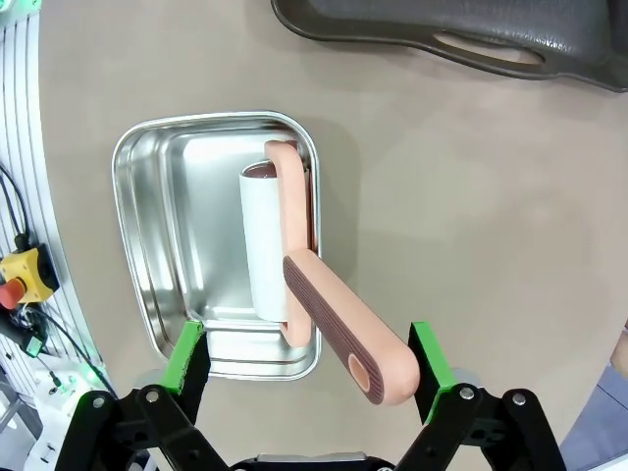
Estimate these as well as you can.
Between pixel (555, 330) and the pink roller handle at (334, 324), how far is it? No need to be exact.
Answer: 28 cm
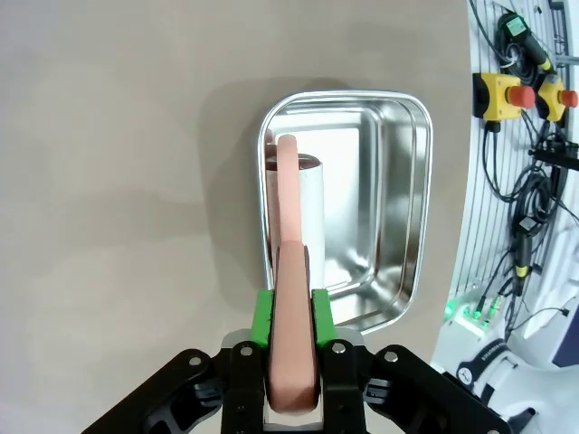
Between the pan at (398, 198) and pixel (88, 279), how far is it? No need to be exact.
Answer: 25 cm
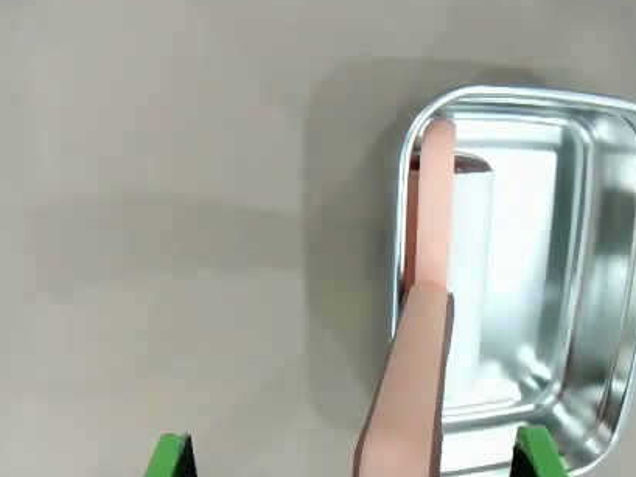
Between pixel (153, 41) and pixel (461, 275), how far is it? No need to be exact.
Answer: 16 cm
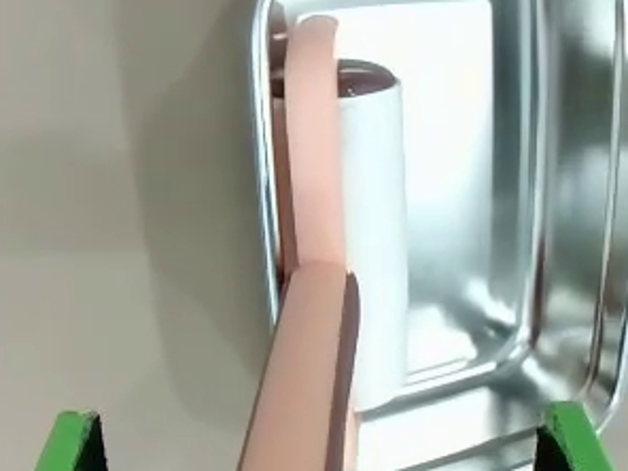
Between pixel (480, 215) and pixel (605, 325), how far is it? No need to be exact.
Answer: 6 cm
